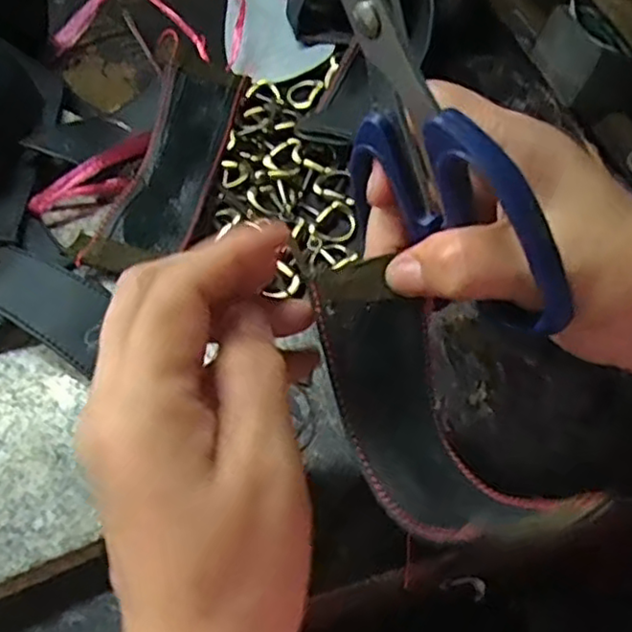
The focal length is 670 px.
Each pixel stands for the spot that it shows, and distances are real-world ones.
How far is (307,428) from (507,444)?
8.3 centimetres

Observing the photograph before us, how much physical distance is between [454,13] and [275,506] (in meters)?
0.326

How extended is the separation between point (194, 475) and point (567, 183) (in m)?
0.145

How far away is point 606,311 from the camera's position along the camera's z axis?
0.211m

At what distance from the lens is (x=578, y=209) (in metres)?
0.209

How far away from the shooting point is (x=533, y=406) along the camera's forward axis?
0.935ft

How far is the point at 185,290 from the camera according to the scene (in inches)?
7.03

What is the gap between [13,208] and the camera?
309 millimetres

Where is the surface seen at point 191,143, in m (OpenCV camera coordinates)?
(-0.064, -0.089, 0.343)

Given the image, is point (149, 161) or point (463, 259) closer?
point (463, 259)

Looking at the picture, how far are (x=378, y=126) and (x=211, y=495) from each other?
126 millimetres

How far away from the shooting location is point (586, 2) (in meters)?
1.074

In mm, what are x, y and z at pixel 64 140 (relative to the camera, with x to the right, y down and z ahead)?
(-124, -86, 327)

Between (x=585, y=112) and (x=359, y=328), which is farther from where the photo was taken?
(x=585, y=112)

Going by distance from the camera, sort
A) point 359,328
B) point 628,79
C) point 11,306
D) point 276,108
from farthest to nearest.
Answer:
point 628,79, point 276,108, point 11,306, point 359,328

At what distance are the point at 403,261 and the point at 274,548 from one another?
10.1cm

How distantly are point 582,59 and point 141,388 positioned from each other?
108.0 centimetres

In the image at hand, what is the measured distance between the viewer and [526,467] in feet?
0.884

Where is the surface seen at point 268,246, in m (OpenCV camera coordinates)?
(-0.014, -0.021, 0.199)

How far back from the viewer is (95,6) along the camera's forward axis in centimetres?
41.1

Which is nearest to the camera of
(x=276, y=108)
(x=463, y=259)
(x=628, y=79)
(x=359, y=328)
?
(x=463, y=259)

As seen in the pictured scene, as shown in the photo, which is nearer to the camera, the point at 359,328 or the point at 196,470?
the point at 196,470

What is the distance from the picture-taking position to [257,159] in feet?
1.178
